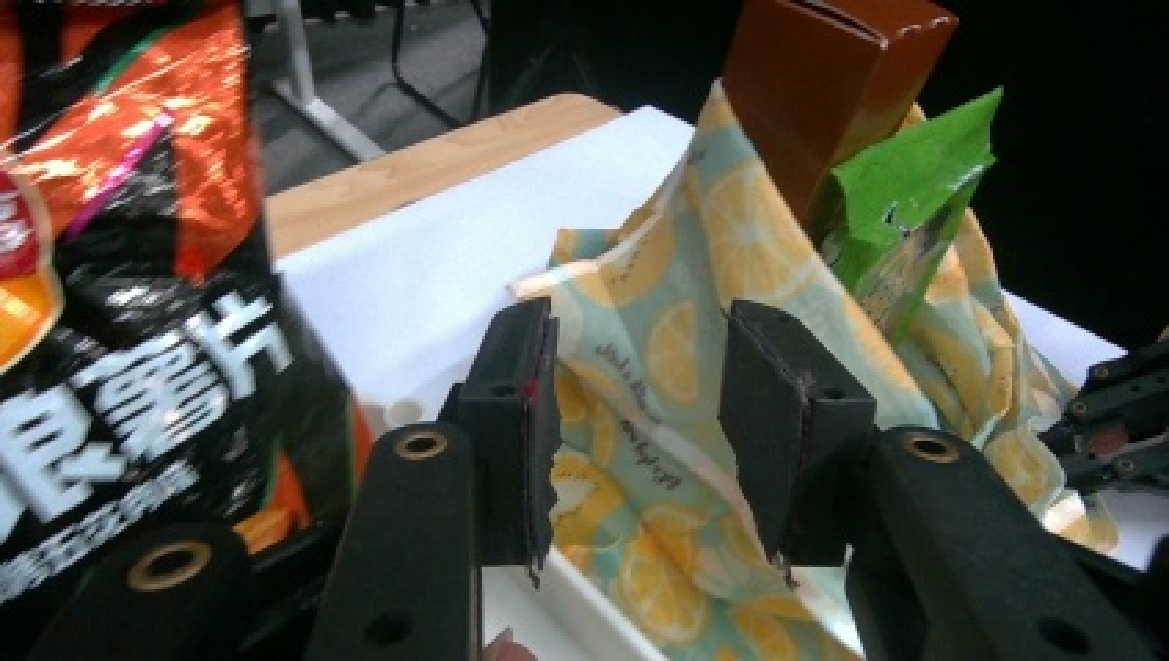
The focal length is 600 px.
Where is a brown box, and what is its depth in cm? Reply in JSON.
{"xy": [831, 67], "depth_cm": 17.3}
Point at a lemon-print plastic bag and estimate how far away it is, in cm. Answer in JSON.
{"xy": [663, 342], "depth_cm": 21.4}
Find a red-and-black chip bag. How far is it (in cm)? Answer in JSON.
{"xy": [122, 276], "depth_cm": 12.7}
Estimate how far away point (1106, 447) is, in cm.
26.8
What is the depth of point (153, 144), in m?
0.133
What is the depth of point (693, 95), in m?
1.351
